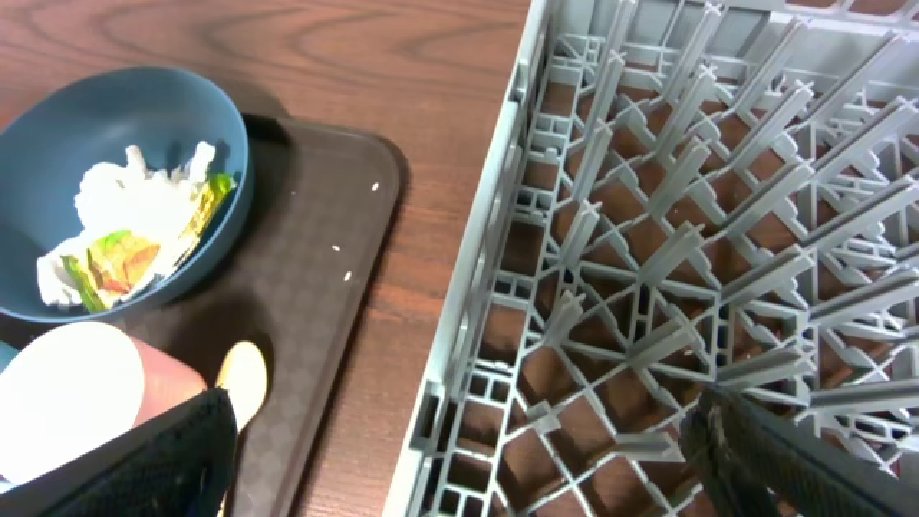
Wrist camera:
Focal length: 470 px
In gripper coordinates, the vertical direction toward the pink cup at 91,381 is down.
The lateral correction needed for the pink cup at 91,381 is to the left.
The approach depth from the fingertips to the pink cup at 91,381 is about 11 centimetres.
